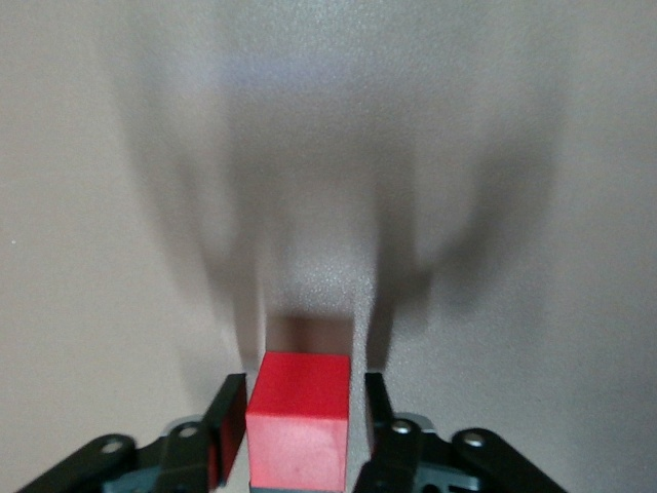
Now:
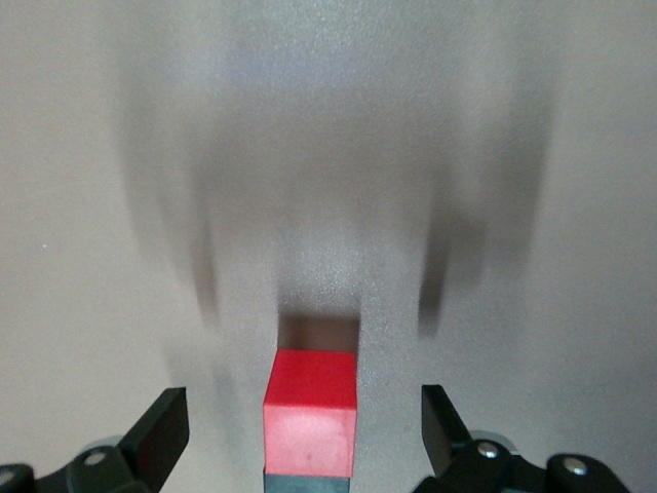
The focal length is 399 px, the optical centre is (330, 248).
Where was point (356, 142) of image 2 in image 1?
[346, 125]
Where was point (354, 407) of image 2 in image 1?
[345, 416]
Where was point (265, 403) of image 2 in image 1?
[248, 411]
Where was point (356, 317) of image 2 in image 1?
[350, 317]
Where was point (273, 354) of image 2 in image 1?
[262, 357]
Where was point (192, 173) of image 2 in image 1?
[168, 162]
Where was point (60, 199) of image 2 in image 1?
[28, 192]
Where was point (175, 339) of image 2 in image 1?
[157, 341]
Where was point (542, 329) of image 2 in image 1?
[553, 330]
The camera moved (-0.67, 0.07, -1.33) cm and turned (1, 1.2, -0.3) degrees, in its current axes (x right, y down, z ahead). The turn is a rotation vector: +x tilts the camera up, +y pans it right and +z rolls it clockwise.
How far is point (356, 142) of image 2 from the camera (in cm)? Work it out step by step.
Same point in image 1: (346, 125)
Lens distortion: small
With the camera's turn undone = (346, 125) rotated by (-1, -1.2, 0.3) degrees = (338, 133)
Shift in x = 338 - 356 = -18 px
Pixels from centre = 338 - 330 = 8 px
Depth = (focal length × move right - pixels from centre × move ahead) / shift = (399 × (-0.67) - 8 × (-1.33)) / (-18) = (-267.33 - (-10.64)) / (-18) = -256.69 / (-18) = 14.3 cm
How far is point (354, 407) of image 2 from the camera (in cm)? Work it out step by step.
Same point in image 1: (345, 416)
Lens distortion: small
With the camera's turn undone = (345, 416) rotated by (-1, -1.2, 0.3) degrees = (336, 424)
Shift in x = 336 - 354 = -18 px
Pixels from centre = 336 - 330 = 6 px
Depth = (focal length × move right - pixels from centre × move ahead) / shift = (399 × (-0.67) - 6 × (-1.33)) / (-18) = (-267.33 - (-7.98)) / (-18) = -259.35 / (-18) = 14.4 cm
